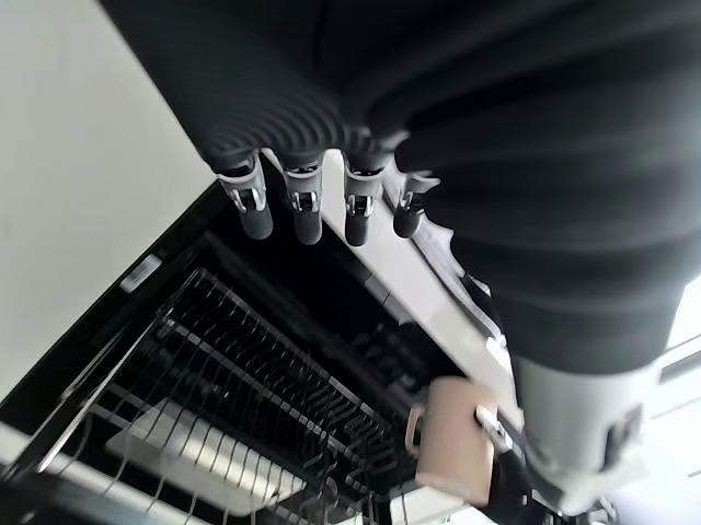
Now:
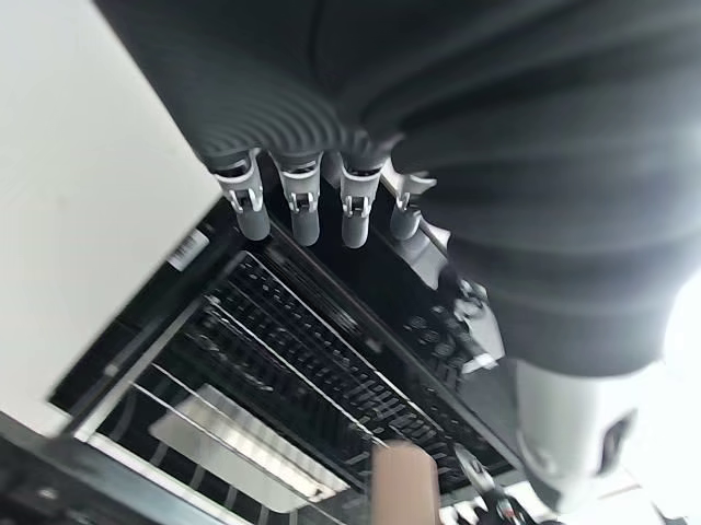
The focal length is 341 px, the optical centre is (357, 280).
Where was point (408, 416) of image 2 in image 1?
[360, 417]
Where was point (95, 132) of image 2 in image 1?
[37, 152]
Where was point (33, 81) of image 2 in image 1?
out of view
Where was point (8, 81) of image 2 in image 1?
out of view
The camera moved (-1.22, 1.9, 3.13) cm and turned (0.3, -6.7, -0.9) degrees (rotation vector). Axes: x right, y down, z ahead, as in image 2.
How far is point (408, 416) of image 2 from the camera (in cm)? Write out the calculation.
Same point in image 1: (360, 417)
Lens distortion: small
Corrected for the turn = (360, 417) rotated by (-0.3, 6.7, 0.9) degrees = (398, 420)
Disparity in x = 398 - 408 = -10 px
Pixels from centre = 398 - 357 = 41 px
Depth = (focal length × move right - pixels from centre × move ahead) / disparity = (341 × (-1.22) - 41 × 3.13) / (-10) = (-416.02 - 128.33) / (-10) = -544.35 / (-10) = 54.4 cm
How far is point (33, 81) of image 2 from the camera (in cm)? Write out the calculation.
Same point in image 1: out of view, so can't triangulate
Depth ≈ 33.3 cm
